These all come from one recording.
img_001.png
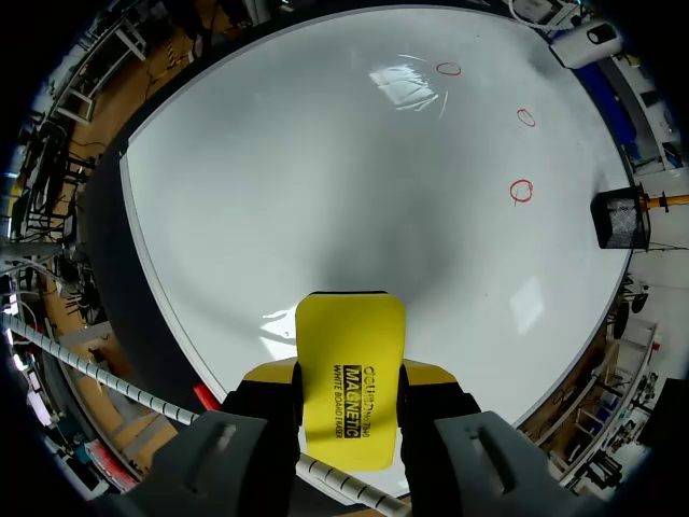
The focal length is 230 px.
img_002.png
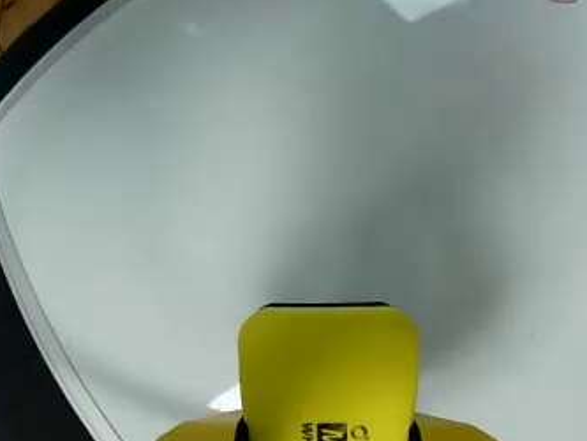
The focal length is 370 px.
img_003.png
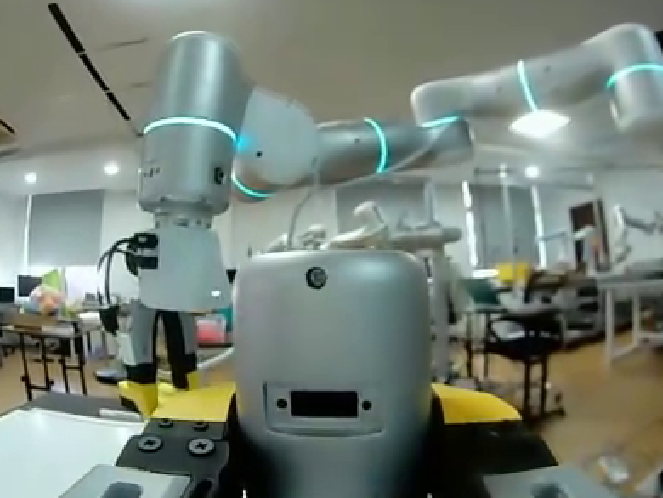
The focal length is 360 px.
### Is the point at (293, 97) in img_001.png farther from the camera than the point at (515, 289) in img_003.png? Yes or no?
No.

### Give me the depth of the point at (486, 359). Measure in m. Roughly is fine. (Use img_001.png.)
0.17 m.

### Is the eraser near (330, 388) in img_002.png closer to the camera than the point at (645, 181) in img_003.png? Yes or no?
Yes.

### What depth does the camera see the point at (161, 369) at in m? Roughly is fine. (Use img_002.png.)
0.16 m.

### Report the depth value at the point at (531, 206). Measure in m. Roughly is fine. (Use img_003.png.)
4.99 m.

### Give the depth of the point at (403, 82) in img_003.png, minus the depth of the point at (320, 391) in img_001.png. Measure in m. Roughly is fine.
2.87 m.

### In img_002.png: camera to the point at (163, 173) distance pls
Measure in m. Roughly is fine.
0.17 m.

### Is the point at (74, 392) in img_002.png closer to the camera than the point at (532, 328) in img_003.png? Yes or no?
Yes.

